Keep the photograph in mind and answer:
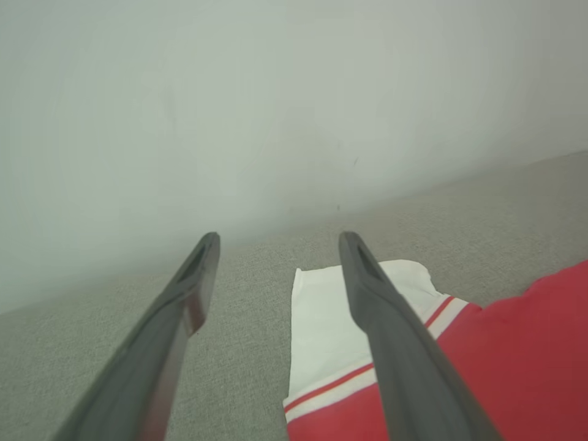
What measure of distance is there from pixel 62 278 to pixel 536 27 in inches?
32.69

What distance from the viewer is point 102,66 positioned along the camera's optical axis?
305 mm

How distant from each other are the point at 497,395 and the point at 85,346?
1.076 ft

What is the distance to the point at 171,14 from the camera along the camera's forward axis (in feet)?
0.99

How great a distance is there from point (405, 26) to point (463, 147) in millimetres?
262

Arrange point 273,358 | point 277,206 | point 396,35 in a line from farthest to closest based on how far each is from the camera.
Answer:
1. point 277,206
2. point 396,35
3. point 273,358

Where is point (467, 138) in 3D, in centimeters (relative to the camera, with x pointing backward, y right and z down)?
(-54.9, 30.9, -14.6)

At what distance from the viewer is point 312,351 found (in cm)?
24.0

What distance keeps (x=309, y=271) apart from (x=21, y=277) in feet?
1.42

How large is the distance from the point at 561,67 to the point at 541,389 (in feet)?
1.91

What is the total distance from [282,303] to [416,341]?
22.4cm

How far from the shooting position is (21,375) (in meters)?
0.23

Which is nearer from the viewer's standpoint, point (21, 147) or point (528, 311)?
point (528, 311)

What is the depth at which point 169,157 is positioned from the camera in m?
0.39

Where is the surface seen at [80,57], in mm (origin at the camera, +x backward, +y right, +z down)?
(-293, -227, -174)

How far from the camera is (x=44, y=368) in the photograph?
0.783 feet

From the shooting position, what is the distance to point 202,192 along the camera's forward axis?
430mm

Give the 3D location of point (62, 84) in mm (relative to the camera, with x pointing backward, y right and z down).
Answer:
(-300, -253, -149)

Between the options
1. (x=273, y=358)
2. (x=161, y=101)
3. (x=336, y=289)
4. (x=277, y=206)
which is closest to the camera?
(x=273, y=358)

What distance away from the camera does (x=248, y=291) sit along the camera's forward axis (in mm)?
297

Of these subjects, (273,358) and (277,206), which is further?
(277,206)

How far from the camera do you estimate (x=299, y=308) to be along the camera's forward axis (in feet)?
0.90
